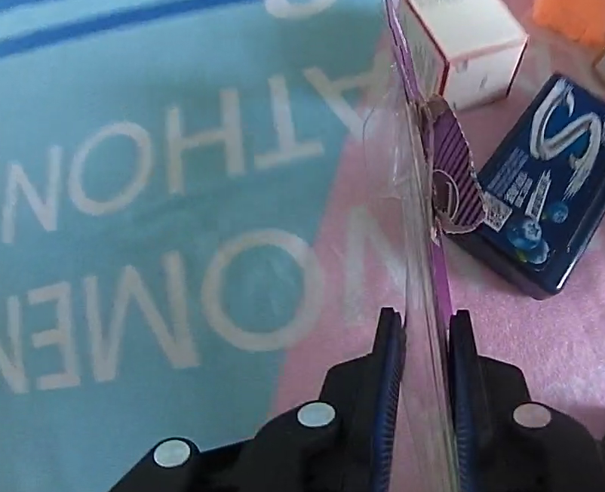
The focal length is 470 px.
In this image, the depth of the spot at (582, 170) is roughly 15.8 centimetres.
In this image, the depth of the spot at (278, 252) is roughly 18.8 centimetres.
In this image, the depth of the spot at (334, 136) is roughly 19.9 centimetres.
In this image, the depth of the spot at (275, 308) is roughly 18.2 centimetres.
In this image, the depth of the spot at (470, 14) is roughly 16.2 centimetres.
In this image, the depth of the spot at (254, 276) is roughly 18.7 centimetres.
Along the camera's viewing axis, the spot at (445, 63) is 15.9 centimetres out.
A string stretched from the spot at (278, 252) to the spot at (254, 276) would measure 1.4 centimetres.
